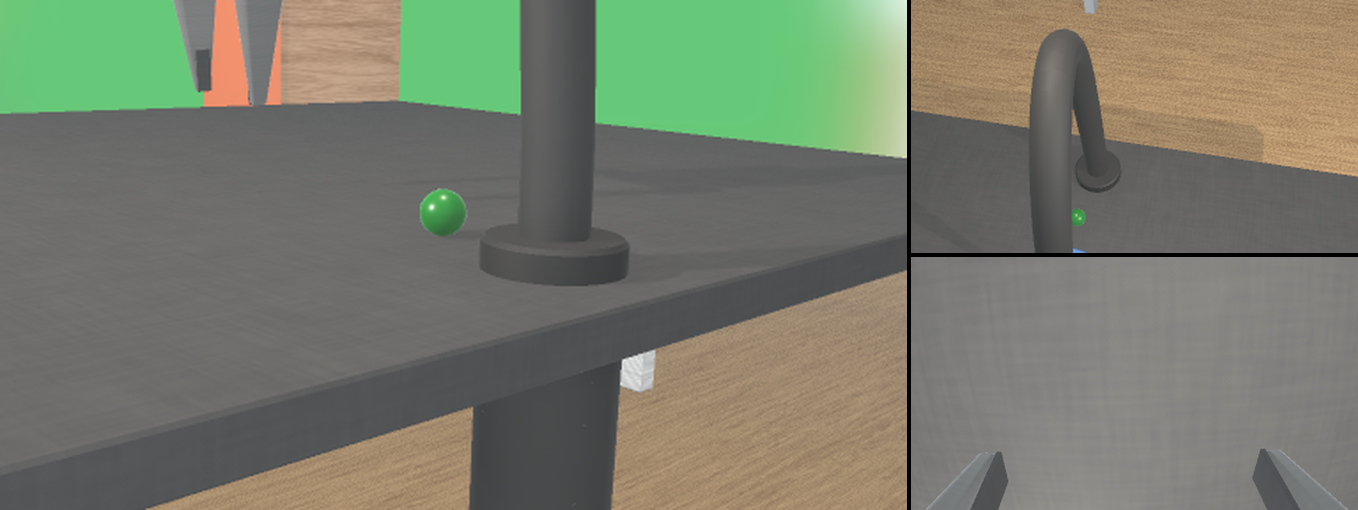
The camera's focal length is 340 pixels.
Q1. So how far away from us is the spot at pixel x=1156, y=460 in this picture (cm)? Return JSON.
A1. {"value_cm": 19.0}

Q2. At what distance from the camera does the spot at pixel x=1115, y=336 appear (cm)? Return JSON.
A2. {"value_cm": 16.2}

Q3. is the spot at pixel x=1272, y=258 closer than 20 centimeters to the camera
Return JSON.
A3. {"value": true}

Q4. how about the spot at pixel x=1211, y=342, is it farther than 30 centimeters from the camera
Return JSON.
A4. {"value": false}

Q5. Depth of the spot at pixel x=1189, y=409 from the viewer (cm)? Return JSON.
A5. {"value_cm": 17.7}

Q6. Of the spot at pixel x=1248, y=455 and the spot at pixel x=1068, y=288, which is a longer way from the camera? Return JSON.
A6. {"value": "spot at pixel x=1248, y=455"}

